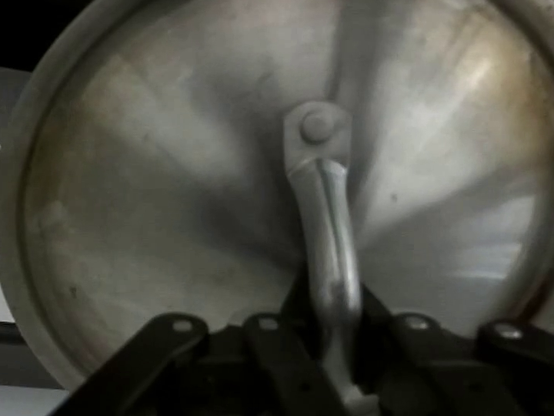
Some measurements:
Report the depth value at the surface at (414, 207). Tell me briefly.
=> The surface at (414, 207) appears at a camera distance of 17.2 centimetres.
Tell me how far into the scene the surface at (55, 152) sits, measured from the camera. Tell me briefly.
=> From where the picture was taken, the surface at (55, 152) is about 16.6 centimetres away.
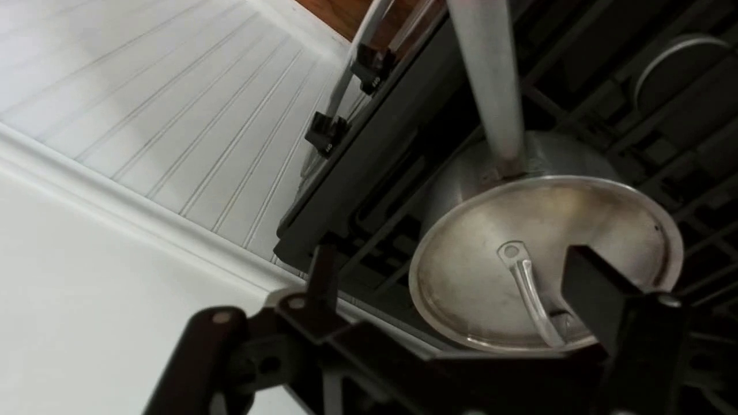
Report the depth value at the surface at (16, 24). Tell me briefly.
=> The surface at (16, 24) appears at a camera distance of 58.0 centimetres.
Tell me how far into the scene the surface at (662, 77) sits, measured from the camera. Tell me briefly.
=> From where the picture was taken, the surface at (662, 77) is about 31.6 centimetres away.
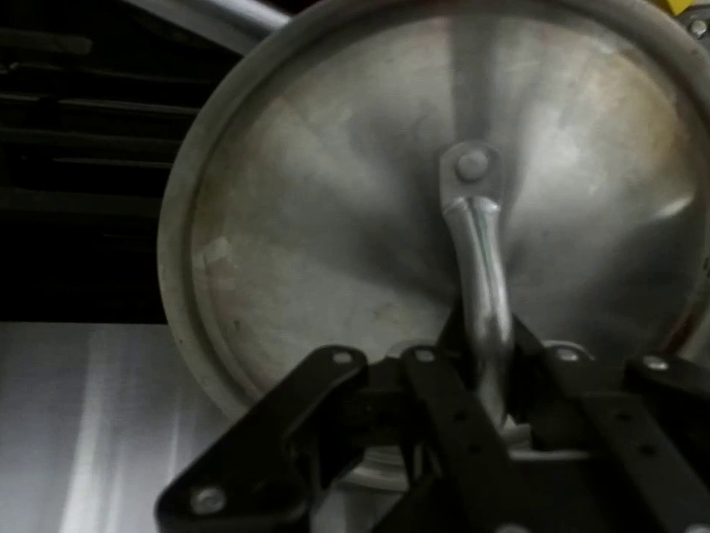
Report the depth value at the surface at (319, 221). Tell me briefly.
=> The surface at (319, 221) appears at a camera distance of 16.4 centimetres.
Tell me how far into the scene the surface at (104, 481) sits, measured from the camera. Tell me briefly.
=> From where the picture was taken, the surface at (104, 481) is about 22.2 centimetres away.
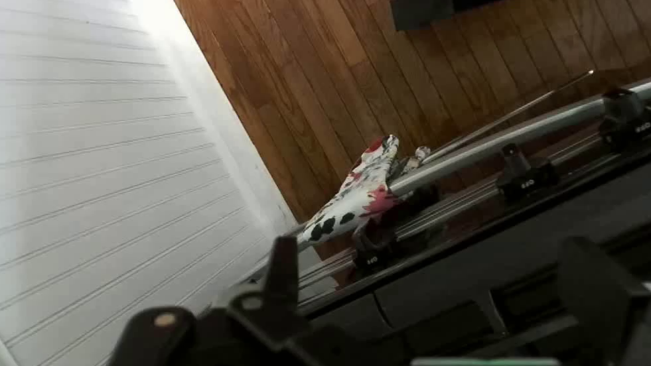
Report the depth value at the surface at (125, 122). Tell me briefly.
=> The surface at (125, 122) appears at a camera distance of 97.9 centimetres.
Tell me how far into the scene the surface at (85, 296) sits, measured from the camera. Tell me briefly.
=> From where the picture was taken, the surface at (85, 296) is about 70.1 centimetres away.
